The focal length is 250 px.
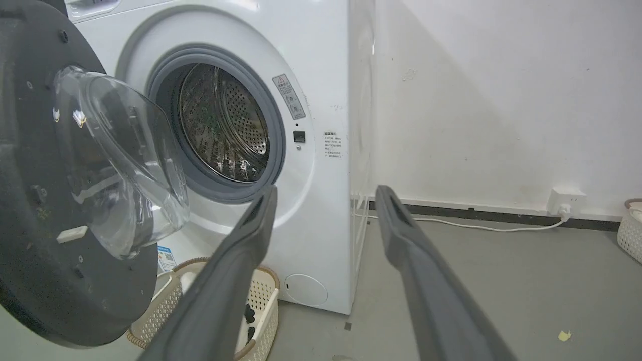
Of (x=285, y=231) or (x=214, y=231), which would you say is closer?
(x=285, y=231)

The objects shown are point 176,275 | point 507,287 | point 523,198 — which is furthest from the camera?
point 523,198

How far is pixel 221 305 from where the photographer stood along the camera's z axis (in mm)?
61

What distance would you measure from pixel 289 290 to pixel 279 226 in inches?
7.89

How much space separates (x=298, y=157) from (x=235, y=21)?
254 millimetres

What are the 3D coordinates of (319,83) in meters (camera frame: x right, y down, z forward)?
(0.003, -0.150, 0.394)

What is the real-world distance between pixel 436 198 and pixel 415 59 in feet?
1.70

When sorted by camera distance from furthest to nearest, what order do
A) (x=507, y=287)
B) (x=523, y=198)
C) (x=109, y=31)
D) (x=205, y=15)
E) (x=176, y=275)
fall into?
(x=523, y=198)
(x=507, y=287)
(x=176, y=275)
(x=109, y=31)
(x=205, y=15)

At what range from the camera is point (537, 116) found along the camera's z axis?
761mm

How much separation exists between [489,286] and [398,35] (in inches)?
31.78

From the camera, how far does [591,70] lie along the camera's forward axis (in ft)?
2.20

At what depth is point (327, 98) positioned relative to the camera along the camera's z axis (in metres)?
0.40

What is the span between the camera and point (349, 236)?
506mm

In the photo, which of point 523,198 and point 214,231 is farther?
point 523,198

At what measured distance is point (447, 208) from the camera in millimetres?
962

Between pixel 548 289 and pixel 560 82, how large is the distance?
0.61 m

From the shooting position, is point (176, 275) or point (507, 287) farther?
point (507, 287)

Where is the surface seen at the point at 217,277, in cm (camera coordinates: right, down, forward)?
(-2.8, 2.7, 6.7)

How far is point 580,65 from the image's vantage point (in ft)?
2.22

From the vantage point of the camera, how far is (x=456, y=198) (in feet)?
3.10

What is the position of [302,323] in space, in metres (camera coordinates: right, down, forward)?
(-0.039, 0.377, 0.631)

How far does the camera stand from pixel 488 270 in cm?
73.7

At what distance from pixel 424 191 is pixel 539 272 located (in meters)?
0.43
